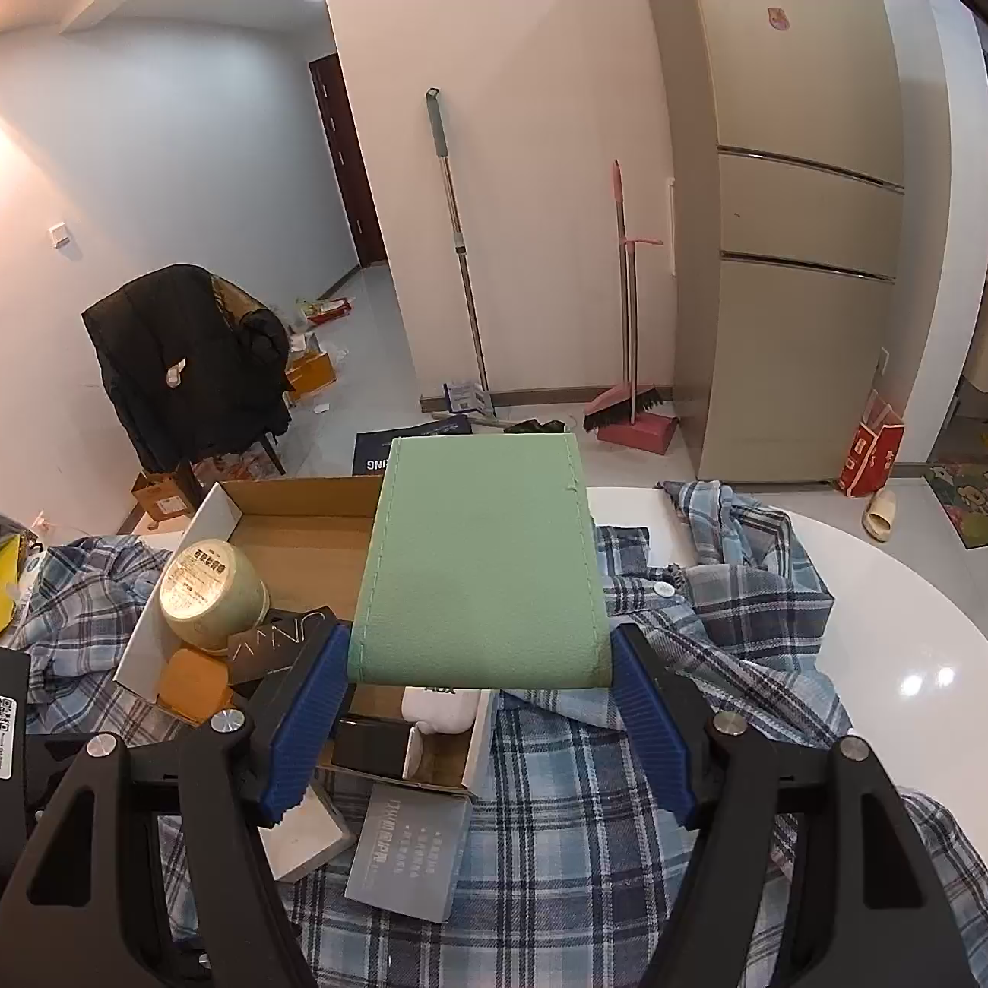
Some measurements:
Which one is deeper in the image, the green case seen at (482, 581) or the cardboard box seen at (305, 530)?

The cardboard box.

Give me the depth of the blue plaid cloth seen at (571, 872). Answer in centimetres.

Roughly 16.2 cm.

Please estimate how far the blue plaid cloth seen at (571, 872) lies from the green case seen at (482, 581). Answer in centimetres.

Roughly 15.5 cm.

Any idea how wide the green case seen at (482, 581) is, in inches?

Roughly 2.7 in.

